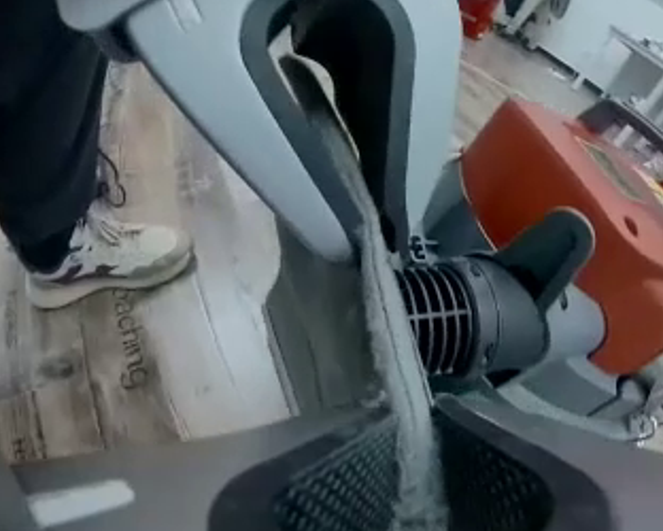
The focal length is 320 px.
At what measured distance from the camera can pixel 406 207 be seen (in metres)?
0.105

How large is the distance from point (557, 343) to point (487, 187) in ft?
0.336

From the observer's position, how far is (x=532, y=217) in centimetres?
14.9

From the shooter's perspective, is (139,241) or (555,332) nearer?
(555,332)

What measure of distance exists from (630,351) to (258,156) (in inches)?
8.27

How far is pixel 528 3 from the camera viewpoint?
2669 mm

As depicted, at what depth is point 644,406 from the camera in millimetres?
141

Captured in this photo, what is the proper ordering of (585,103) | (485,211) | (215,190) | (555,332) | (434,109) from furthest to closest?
(585,103) > (215,190) > (485,211) > (555,332) > (434,109)

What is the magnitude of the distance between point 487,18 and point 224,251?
326.8cm

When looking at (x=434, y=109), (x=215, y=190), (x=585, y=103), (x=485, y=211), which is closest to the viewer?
(x=434, y=109)

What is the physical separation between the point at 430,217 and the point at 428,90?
0.480 ft

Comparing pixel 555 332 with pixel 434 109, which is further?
pixel 555 332

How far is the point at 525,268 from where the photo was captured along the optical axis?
0.129m

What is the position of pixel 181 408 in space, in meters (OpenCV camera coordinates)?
(-0.215, 0.197, 0.437)

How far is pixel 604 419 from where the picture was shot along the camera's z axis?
15.5 centimetres

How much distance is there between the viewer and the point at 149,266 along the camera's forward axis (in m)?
0.511

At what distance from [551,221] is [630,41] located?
11.887ft

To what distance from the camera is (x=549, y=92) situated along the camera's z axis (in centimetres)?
196.0

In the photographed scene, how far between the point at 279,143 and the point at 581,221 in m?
0.111

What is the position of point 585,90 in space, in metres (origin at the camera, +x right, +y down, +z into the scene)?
(2.917, -2.132, 2.709)

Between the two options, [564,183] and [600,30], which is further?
[600,30]

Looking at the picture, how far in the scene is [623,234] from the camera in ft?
0.353

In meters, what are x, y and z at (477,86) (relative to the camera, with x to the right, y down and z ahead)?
(0.760, -1.005, 1.490)
